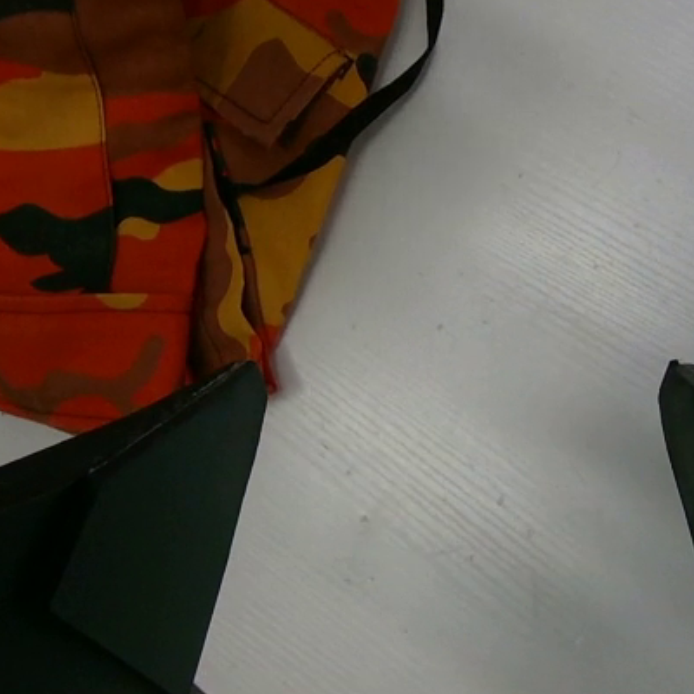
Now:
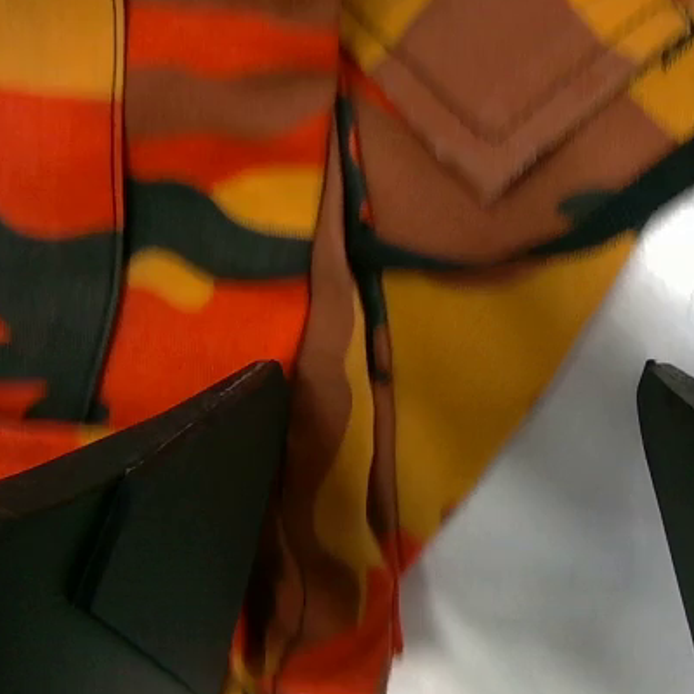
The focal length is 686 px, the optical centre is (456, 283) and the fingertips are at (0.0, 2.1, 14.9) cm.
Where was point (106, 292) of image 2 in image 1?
[108, 240]
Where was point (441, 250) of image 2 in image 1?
[258, 181]
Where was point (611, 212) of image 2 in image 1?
[327, 144]
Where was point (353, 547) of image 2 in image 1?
[238, 329]
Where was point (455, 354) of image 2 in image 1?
[275, 230]
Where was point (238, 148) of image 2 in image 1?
[158, 155]
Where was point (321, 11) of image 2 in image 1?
[188, 86]
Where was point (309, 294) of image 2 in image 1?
[205, 220]
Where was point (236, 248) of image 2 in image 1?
[168, 206]
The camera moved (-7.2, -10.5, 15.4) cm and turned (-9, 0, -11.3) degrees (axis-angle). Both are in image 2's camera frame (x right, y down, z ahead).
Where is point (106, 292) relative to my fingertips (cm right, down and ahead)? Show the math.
In image 1: (108, 240)
Lens distortion: small
Without the rotation = (108, 240) rotated by (9, 0, 11.3) degrees = (124, 60)
Parallax in y = 60 - 292 = -232 px
Pixels from centre = 60 - 283 = -223 px
Depth = (focal length * move down - pixels from centre * move ahead) / parallax = (686 * (-10.5) - (-223) * 15.4) / (-232) = (-7203 - (-3434.2)) / (-232) = -3768.8 / (-232) = 16.2 cm
Right of the camera = (x - centre x) * depth / focal length = (106 - 456) * 16.2 / 686 = -8.3 cm
Down from the camera = (y - centre y) * depth / focal length = (292 - 283) * 16.2 / 686 = 0.2 cm
From the fingertips = (right, down, depth) - fingertips = (-8.3, 0.2, 16.2) - (0.0, 2.1, 14.9) = (-8.3, -1.9, 1.3) cm
Would closing now pinch that exact spot? no
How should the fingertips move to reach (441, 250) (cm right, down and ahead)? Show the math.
In image 1: (258, 181)
Lens distortion: small
Without the rotation = (258, 181) rotated by (9, 0, 11.3) degrees = (286, 29)
Parallax in y = 29 - 250 = -221 px
Pixels from centre = 29 - 283 = -254 px
Depth = (focal length * move down - pixels from centre * move ahead) / parallax = (686 * (-10.5) - (-254) * 15.4) / (-221) = (-7203 - (-3911.6)) / (-221) = -3291.4 / (-221) = 14.9 cm
Right of the camera = (x - centre x) * depth / focal length = (441 - 456) * 14.9 / 686 = -0.3 cm
Down from the camera = (y - centre y) * depth / focal length = (250 - 283) * 14.9 / 686 = -0.7 cm
From the fingertips = (right, down, depth) - fingertips = (-0.3, -0.7, 14.9) - (0.0, 2.1, 14.9) = (-0.3, -2.8, 0.0) cm
Would closing now pinch that exact spot? no
